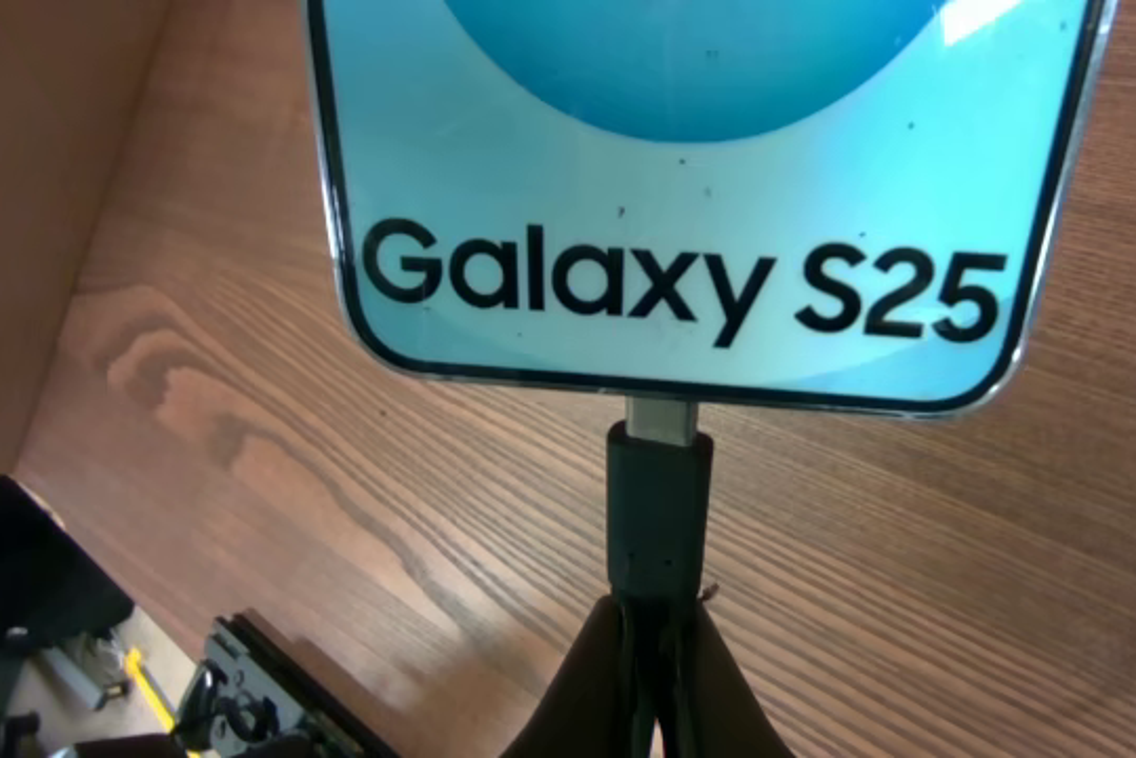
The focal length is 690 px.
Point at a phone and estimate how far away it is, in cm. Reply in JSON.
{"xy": [684, 198], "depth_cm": 6.4}
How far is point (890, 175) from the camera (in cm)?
6.1
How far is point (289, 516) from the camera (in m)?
0.484
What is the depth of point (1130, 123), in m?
0.285
